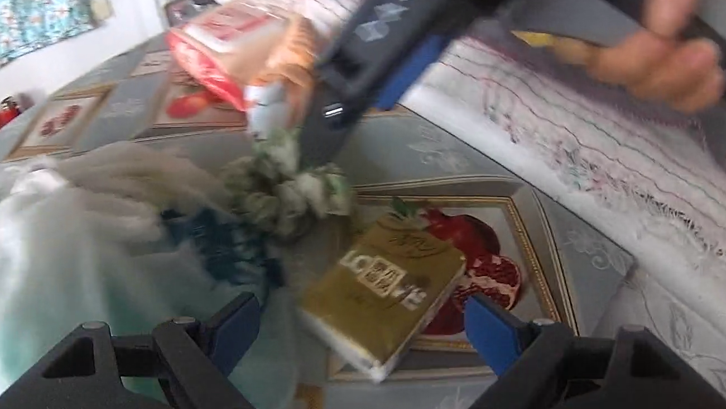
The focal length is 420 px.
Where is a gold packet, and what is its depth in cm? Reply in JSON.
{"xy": [384, 291], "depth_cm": 19.7}
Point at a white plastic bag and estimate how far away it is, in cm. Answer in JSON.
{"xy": [43, 248], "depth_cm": 12.6}
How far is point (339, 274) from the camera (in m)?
0.205
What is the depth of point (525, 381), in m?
0.071
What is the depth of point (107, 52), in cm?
150.1
